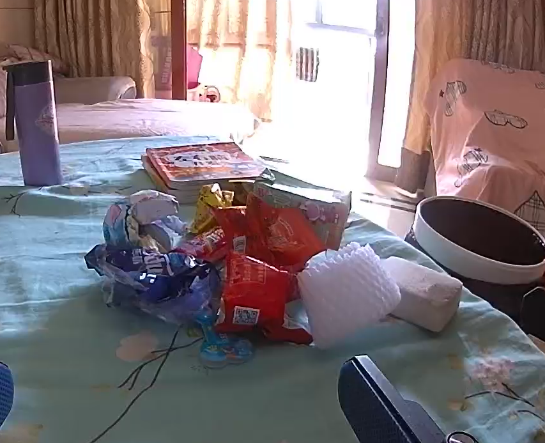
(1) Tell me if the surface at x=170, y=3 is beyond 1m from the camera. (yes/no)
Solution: yes
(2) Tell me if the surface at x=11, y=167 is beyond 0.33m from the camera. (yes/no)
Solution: yes
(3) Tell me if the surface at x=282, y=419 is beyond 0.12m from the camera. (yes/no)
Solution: yes
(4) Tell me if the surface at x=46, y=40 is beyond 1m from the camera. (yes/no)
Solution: yes
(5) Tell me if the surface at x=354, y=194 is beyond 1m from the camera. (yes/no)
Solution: yes
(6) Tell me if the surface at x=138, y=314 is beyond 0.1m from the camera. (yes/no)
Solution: yes
